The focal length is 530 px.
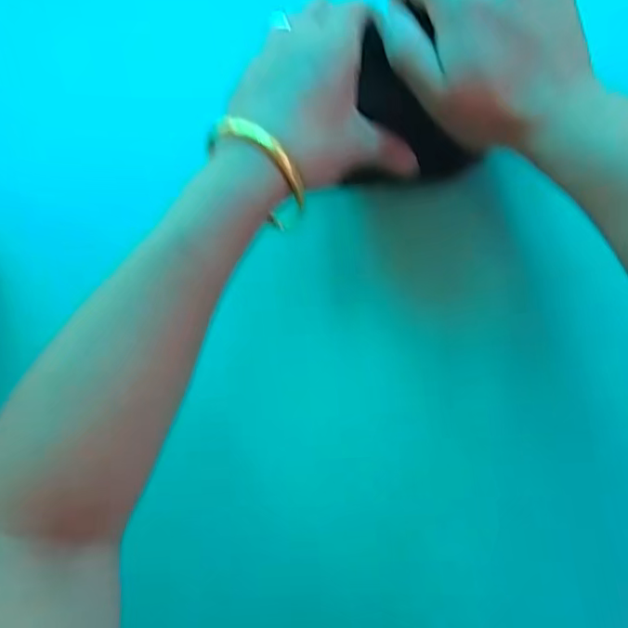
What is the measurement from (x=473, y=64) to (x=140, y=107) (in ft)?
1.52

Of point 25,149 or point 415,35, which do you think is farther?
point 25,149

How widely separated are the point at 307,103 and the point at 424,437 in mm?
231

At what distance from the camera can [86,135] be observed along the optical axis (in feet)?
1.98

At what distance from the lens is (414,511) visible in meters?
0.37

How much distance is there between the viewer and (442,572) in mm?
354

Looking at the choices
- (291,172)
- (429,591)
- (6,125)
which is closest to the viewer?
(291,172)

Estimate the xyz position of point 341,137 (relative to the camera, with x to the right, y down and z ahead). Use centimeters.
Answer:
(1.4, -9.2, 29.4)

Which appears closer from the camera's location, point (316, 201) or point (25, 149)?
point (316, 201)

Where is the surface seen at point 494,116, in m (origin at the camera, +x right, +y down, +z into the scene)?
(0.095, -0.102, 0.297)

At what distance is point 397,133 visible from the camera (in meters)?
0.34

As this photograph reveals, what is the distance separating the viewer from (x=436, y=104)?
0.30m

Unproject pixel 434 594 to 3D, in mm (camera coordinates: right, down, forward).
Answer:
(83, 192, 350)

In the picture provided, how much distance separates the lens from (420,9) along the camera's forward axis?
0.30m

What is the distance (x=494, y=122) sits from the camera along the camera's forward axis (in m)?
0.30

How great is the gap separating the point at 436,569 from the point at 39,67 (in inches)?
23.80

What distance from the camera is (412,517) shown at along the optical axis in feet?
1.20

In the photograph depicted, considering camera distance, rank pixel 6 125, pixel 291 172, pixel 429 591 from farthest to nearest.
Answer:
pixel 6 125, pixel 429 591, pixel 291 172

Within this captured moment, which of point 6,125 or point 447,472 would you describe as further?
point 6,125

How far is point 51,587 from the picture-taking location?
0.626 ft

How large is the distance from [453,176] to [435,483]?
0.699ft

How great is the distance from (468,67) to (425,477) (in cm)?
25.4

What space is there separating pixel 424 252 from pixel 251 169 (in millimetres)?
154
